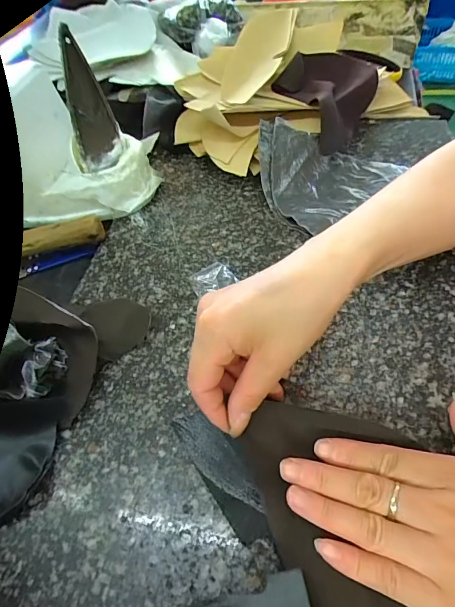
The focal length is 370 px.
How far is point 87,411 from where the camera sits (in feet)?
0.875

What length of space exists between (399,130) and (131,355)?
38.7cm

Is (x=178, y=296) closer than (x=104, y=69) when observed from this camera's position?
Yes

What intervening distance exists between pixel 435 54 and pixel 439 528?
1988 mm

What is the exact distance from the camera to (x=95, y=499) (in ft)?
0.761

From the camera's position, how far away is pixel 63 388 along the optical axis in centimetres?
25.8

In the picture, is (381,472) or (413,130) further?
(413,130)

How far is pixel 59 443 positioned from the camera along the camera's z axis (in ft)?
0.836

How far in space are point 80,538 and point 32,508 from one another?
39 mm

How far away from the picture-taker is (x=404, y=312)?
28.9 cm

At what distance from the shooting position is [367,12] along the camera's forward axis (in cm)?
48.6

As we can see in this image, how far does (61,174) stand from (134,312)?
192 mm

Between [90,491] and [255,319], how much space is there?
155 mm

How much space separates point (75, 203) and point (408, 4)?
19.11 inches

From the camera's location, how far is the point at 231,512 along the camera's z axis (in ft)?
0.723

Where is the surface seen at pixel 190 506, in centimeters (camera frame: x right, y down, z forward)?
(-2.3, 12.5, 22.6)

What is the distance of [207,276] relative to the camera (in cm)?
32.4

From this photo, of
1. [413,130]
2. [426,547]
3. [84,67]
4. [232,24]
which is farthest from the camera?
[232,24]

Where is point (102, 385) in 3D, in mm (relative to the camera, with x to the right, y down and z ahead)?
(-95, 62, 277)

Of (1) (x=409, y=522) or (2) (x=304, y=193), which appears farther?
(2) (x=304, y=193)

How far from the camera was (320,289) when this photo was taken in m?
0.215

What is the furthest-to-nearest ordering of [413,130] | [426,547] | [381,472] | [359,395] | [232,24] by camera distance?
[232,24], [413,130], [359,395], [381,472], [426,547]

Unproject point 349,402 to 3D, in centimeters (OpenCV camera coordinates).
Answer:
(8.4, 6.9, 25.4)
